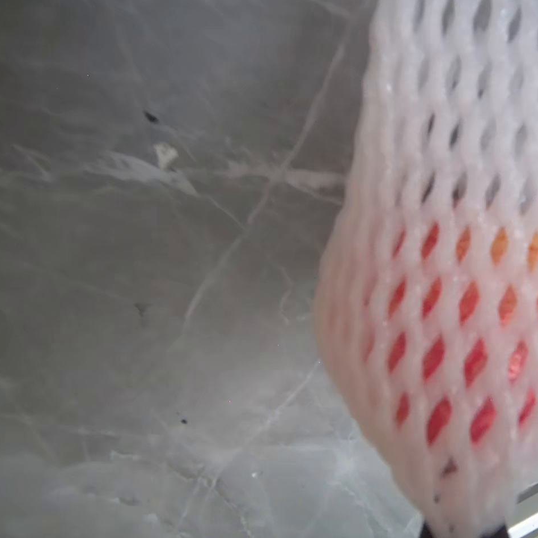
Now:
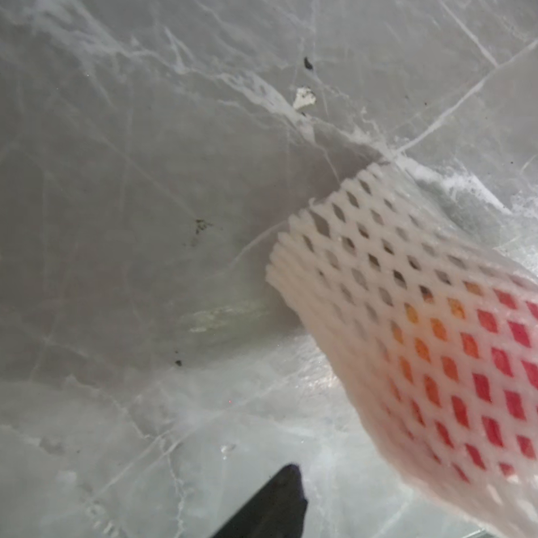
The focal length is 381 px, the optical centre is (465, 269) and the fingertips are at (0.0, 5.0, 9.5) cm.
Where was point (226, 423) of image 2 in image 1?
[246, 456]
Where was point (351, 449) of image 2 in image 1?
[364, 451]
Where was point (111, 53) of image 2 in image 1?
out of view
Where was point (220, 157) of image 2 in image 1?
[124, 242]
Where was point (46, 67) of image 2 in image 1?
out of view
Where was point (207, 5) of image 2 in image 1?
[33, 103]
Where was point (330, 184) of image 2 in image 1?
[232, 229]
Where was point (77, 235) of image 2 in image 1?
[54, 349]
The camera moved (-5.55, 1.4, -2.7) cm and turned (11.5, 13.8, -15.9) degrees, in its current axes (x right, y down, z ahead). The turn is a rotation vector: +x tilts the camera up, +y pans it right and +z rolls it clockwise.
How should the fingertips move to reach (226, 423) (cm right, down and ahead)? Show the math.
Match in image 1: (246, 456)
Lens distortion: small
Corrected for the turn = (246, 456) rotated by (-11.5, -13.8, 15.9) degrees = (-20, 510)
Parallax in x = -20 − 226 = -246 px
Pixels from centre = -20 − 465 = -485 px
Depth = (focal length × move right − pixels from centre × move ahead) ÷ parallax = (381 × (-5.55) − (-485) × (-2.7)) ÷ (-246) = (-2114.55 − 1309.5) ÷ (-246) = -3424.05 ÷ (-246) = 13.9 cm
Right of the camera ≈ -8.7 cm
Down from the camera ≈ 5.3 cm
From the fingertips = (right, down, depth) − fingertips = (-8.7, 5.3, 13.9) − (0.0, 5.0, 9.5) = (-8.7, 0.3, 4.4) cm
If I closed now, would that point be between the fingertips? no
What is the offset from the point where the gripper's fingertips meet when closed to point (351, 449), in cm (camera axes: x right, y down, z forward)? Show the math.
Match in image 1: (364, 451)
Lens distortion: small
Corrected for the turn = (364, 451) rotated by (-11.5, -13.8, 15.9) degrees = (162, 527)
Parallax in x = 162 − 351 = -189 px
Pixels from centre = 162 − 465 = -303 px
Depth = (focal length × move right − pixels from centre × move ahead) ÷ parallax = (381 × (-5.55) − (-303) × (-2.7)) ÷ (-189) = (-2114.55 − 818.1) ÷ (-189) = -2932.65 ÷ (-189) = 15.5 cm
Right of the camera ≈ -4.6 cm
Down from the camera ≈ 6.9 cm
From the fingertips = (right, down, depth) − fingertips = (-4.6, 6.9, 15.5) − (0.0, 5.0, 9.5) = (-4.6, 1.9, 6.0) cm
If I closed now, would that point be between the fingertips? no
